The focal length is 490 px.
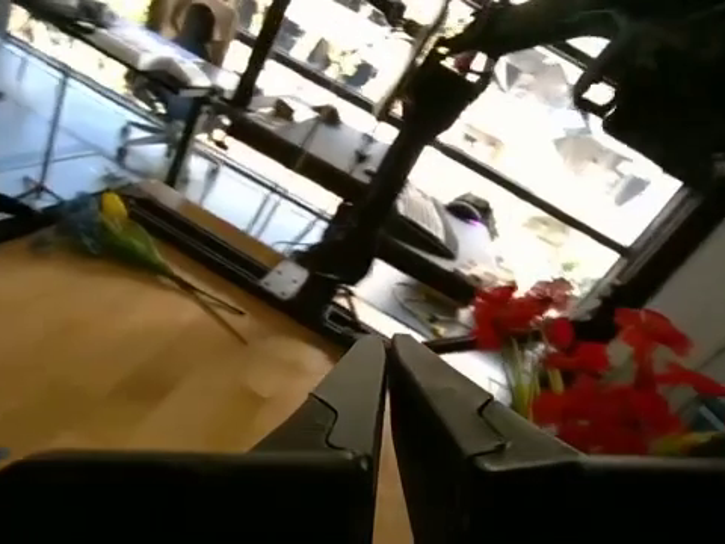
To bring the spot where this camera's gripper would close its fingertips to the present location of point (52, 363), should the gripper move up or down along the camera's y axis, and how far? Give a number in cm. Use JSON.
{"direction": "down", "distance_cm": 7.1}

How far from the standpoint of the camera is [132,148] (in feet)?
10.136

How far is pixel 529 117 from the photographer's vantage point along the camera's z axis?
326.1cm

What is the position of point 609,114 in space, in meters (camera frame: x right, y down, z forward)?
(0.152, -0.097, 0.312)

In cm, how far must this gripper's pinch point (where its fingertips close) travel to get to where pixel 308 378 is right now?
56.7

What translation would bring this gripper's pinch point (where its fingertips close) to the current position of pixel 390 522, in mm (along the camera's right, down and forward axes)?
(27, 251, 419)

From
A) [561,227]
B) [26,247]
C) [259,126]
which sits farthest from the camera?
[561,227]

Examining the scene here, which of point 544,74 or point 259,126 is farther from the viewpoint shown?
point 544,74

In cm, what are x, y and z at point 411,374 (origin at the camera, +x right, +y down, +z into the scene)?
(0.8, 1.8, 8.7)

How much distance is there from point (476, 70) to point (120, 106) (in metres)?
3.623

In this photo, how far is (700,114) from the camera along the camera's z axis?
0.299 meters

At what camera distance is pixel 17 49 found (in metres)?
3.388

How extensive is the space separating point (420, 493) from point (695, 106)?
0.323 metres

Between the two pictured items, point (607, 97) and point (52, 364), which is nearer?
point (607, 97)

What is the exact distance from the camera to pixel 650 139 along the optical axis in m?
0.310

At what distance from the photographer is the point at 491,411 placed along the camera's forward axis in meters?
0.073

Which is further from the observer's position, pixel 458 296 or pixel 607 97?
pixel 458 296

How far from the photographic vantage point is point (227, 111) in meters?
1.070

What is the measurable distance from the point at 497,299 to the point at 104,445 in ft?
1.202

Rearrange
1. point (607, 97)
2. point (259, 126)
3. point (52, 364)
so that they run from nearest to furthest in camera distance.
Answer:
point (607, 97) → point (52, 364) → point (259, 126)

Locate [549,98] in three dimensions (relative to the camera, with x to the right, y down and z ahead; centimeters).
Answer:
(118.3, -110.5, 320.7)

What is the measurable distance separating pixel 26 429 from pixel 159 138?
311.2 cm

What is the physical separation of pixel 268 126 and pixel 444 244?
0.491 meters

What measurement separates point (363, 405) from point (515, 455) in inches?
0.89

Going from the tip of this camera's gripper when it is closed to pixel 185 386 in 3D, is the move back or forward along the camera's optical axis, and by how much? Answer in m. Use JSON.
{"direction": "forward", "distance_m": 0.422}

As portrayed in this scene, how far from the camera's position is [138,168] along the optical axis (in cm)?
291.3

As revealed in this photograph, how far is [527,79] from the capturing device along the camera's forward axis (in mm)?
3194
